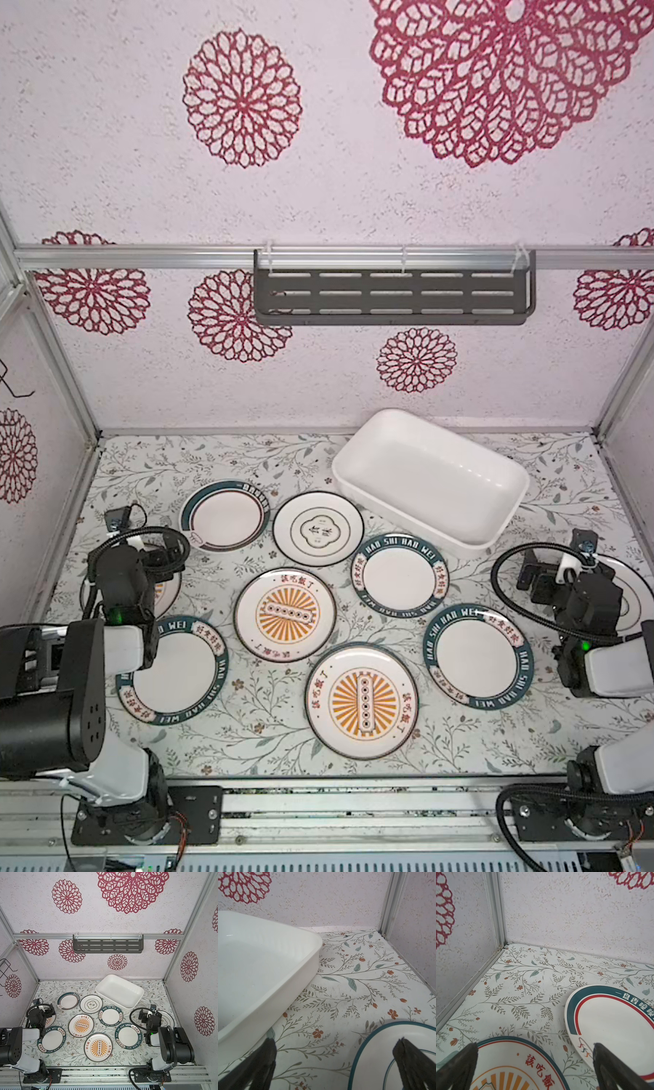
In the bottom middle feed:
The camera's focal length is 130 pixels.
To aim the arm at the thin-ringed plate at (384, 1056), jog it 6.0 centimetres right and 7.7 centimetres down.
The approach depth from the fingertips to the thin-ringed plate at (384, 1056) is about 4.3 centimetres.
